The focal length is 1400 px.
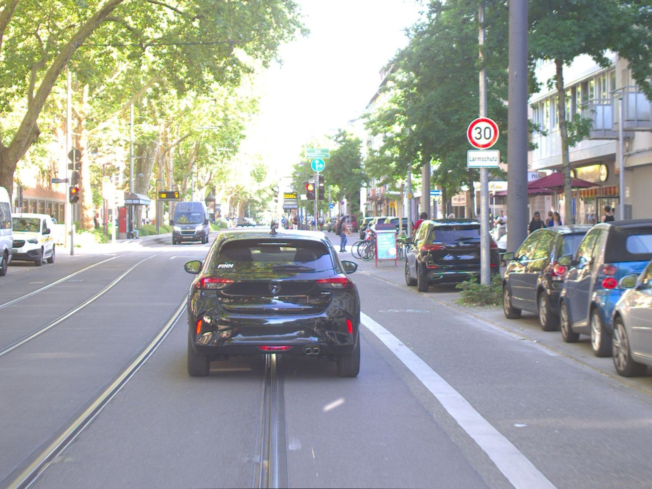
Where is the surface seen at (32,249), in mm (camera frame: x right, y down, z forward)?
(-9982, 173, 47319)

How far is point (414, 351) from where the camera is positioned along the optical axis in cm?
1675

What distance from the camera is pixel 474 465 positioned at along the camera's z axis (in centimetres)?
901

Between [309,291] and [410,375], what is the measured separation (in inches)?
72.7

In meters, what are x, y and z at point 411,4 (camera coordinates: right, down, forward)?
(2.83, -7.84, 45.96)

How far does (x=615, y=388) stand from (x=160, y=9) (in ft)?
158

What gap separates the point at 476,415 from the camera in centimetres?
1135

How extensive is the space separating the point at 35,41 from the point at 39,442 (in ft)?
176

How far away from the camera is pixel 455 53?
45.0m

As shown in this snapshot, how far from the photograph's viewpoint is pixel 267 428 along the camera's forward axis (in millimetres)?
10420

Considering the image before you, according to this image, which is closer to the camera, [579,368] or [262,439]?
[262,439]

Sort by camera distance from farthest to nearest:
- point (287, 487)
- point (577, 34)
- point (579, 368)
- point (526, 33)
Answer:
point (577, 34) > point (526, 33) > point (579, 368) > point (287, 487)

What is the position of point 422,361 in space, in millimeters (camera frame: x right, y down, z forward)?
(1077, 1294, 15591)

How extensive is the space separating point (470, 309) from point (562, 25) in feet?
18.3

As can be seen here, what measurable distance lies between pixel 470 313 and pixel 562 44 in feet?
17.7

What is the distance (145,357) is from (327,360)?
9.82 ft

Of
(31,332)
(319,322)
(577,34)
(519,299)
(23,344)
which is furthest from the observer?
(577,34)

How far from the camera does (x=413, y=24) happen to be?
2186 inches

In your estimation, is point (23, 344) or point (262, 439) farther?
point (23, 344)

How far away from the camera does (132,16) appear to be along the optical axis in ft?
187

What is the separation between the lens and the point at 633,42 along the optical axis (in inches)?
1003

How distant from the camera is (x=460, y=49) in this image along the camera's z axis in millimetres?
45212

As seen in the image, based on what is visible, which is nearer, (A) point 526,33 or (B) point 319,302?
(B) point 319,302
